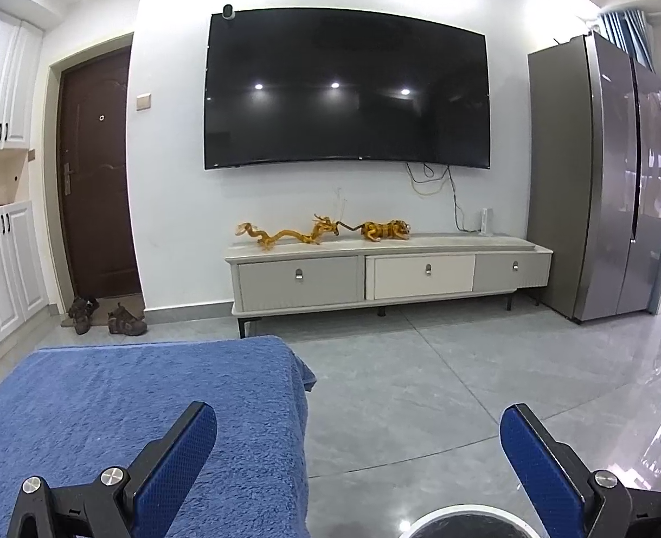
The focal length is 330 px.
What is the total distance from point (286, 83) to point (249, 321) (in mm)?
1229

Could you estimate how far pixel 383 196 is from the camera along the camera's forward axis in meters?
1.775

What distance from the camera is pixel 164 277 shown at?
1728 mm

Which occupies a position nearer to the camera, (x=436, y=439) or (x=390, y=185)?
(x=436, y=439)

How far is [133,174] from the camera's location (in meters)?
1.554

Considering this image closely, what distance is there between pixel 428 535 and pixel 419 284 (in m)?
1.337

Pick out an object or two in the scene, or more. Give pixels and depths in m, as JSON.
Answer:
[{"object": "low TV cabinet", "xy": [390, 276], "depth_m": 1.603}, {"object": "wall-mounted TV", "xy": [347, 92], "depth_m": 1.545}, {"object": "grey fridge", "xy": [602, 178], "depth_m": 1.286}]

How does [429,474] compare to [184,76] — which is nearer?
[429,474]

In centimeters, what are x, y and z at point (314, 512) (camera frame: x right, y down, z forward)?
(-5.2, 57.8, 64.9)

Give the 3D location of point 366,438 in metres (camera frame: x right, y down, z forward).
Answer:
(0.103, 0.501, 0.899)

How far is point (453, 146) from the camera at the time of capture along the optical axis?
1693 millimetres

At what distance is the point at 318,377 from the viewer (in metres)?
1.235

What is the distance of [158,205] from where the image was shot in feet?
5.307

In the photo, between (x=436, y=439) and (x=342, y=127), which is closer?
(x=436, y=439)

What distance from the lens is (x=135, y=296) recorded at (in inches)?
88.00

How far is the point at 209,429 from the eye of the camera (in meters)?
0.104

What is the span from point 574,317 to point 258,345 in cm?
184.6

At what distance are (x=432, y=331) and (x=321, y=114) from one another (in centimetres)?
121.1
